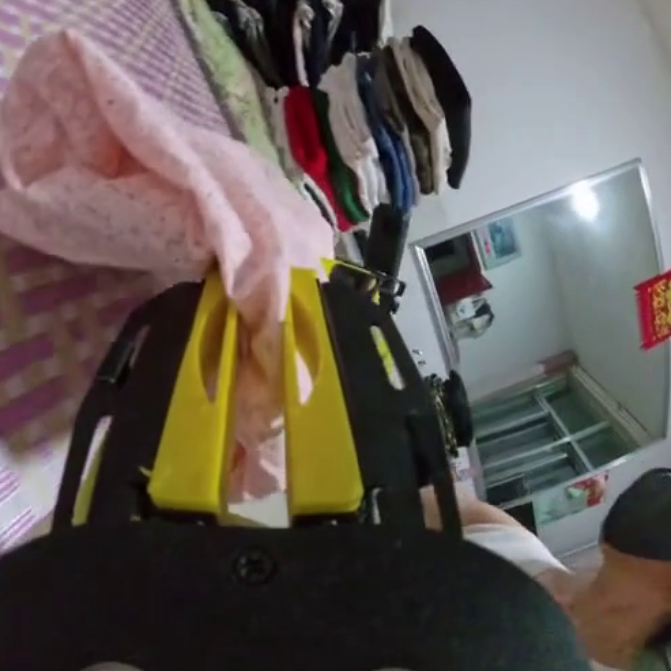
what is the distance from camera to pixel x=385, y=64 minus the distance to pixel x=36, y=305
1. 788mm
2. 2445mm
3. 1388mm
4. 447mm

4

Estimate the camera's range to pixel x=377, y=392.
1. 86mm
2. 162mm

1

Does pixel x=342, y=117 sit beyond the 1000mm mark from the camera?
1. Yes
2. No

2

Any idea how far pixel x=36, y=305 is from pixel x=377, y=392?
1. 1115mm
2. 187mm
3. 340mm
4. 615mm

2

